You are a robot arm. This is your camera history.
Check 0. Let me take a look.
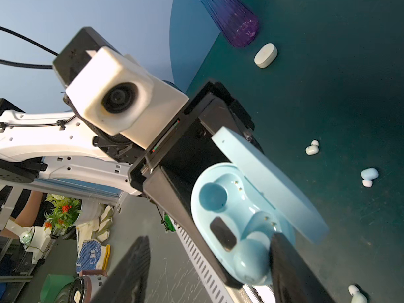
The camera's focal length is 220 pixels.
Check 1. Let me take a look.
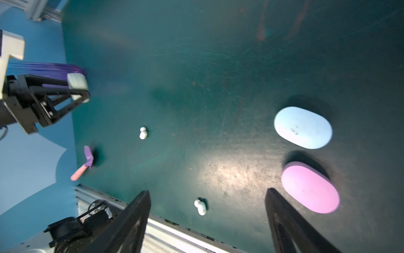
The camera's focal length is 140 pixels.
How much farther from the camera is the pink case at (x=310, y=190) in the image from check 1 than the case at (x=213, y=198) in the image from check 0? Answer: 5.3 cm
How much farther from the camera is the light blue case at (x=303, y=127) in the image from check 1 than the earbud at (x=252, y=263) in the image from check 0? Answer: 7.5 cm
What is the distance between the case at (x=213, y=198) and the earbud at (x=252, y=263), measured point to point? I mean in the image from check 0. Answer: 3.3 cm
